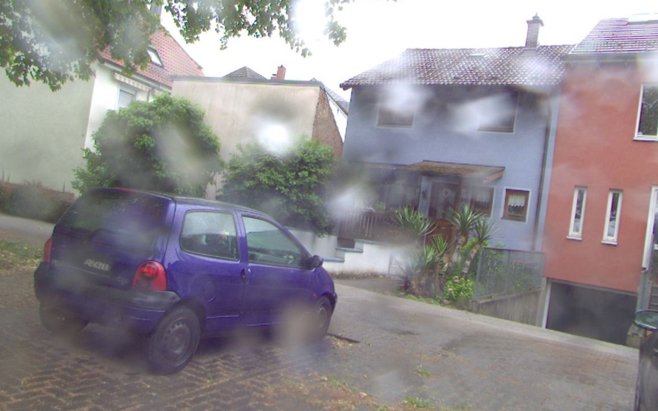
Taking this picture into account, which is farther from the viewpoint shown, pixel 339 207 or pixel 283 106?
pixel 283 106

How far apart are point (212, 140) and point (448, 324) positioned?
39.6 ft

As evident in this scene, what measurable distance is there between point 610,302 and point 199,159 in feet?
42.3

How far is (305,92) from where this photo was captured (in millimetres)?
21518

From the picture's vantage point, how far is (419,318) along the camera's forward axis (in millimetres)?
8887

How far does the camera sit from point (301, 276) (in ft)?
20.2

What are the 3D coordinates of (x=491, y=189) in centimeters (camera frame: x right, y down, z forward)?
(493, -47, 1708)

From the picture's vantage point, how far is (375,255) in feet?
49.4

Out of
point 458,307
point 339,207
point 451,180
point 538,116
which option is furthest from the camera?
point 339,207

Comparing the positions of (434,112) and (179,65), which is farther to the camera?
(179,65)

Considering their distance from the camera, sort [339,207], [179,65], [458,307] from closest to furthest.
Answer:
[458,307] < [339,207] < [179,65]

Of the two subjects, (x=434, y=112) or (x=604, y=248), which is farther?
(x=434, y=112)

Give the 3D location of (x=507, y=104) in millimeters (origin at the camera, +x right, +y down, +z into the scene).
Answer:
(6277, -3423, 19822)

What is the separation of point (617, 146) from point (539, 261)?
369 centimetres

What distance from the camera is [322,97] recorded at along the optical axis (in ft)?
70.8

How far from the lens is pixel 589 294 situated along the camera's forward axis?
1567 centimetres

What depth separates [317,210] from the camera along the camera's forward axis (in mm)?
17947

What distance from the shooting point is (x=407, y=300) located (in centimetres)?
1101

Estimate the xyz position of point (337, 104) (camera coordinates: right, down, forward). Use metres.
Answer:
(0.82, -9.13, 52.55)

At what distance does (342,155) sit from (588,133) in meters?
7.84

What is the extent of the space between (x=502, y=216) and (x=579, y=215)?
93.3 inches

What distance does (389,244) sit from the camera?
707 inches

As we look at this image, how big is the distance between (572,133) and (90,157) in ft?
56.3
